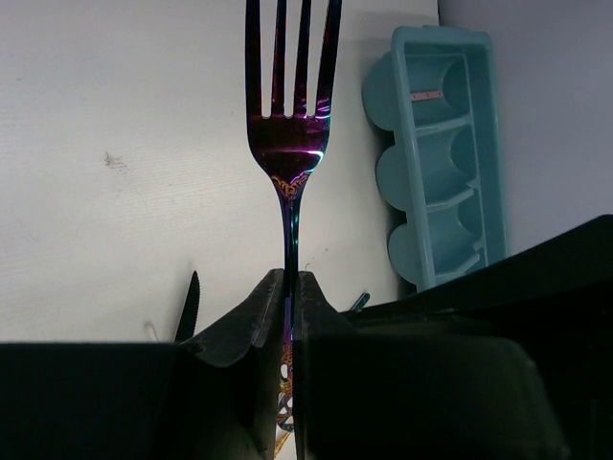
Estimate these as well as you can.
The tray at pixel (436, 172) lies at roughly 0.695 m from the camera.
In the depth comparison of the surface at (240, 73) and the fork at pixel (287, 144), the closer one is the fork at pixel (287, 144).
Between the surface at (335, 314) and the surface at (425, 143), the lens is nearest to the surface at (335, 314).
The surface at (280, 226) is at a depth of 0.467 m.
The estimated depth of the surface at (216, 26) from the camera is 0.398 m.
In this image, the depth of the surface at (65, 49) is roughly 0.309 m.
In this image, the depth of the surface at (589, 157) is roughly 0.615 m.
